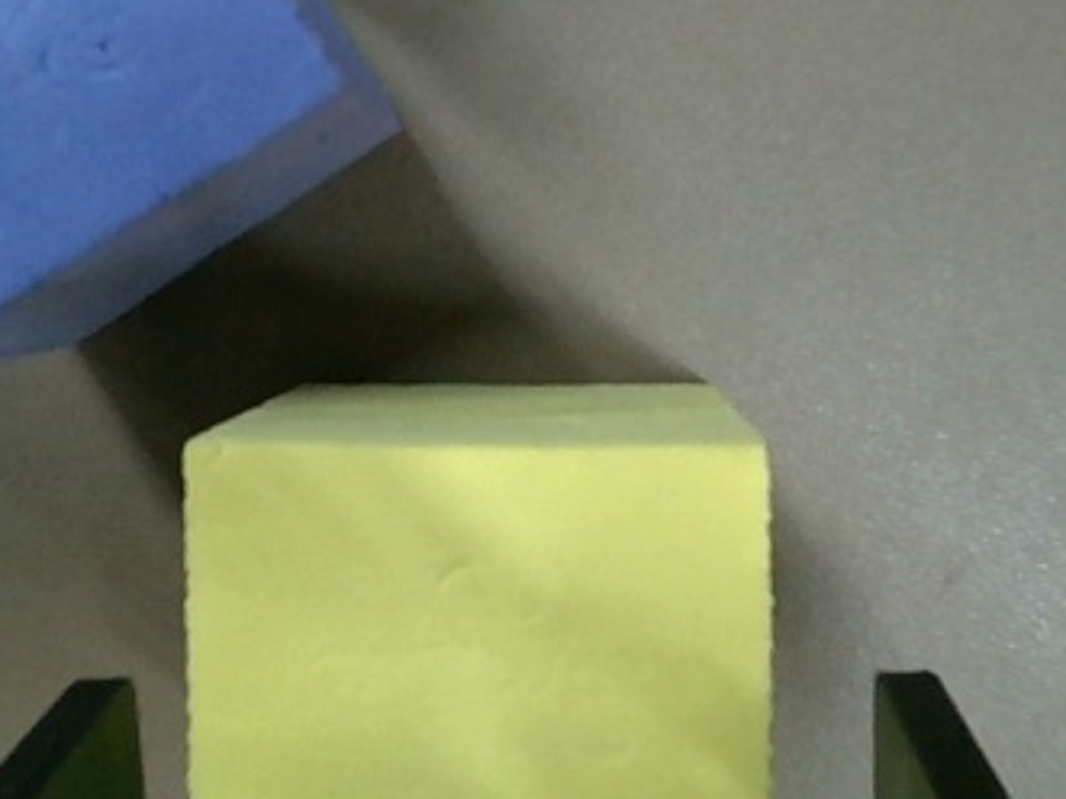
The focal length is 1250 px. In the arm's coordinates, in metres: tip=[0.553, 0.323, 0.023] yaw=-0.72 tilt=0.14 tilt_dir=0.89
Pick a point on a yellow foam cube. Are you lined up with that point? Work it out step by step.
Yellow foam cube: at (481, 684)
Going straight down, the gripper lands at: (508, 691)
Gap right in the picture ≈ 0.000 m
Gap up in the picture ≈ 0.014 m
Picture right, in the arm's axes = (cos(yaw), sin(yaw)) = (cos(-0.72), sin(-0.72)) = (0.752, -0.659)
Picture up, in the arm's axes = (-sin(yaw), cos(yaw)) = (0.659, 0.752)
Move = gap right · picture right + gap up · picture up = 0.000 · (0.752, -0.659) + 0.014 · (0.659, 0.752) = (0.009, 0.011) m
Goal = tip + move = (0.553, 0.323) + (0.009, 0.011) = (0.562, 0.334) m
Length of the move = √(0.009² + 0.011²) = 0.014 m
Lined up (within 0.02 m)? 0.014 < 0.02, so yes
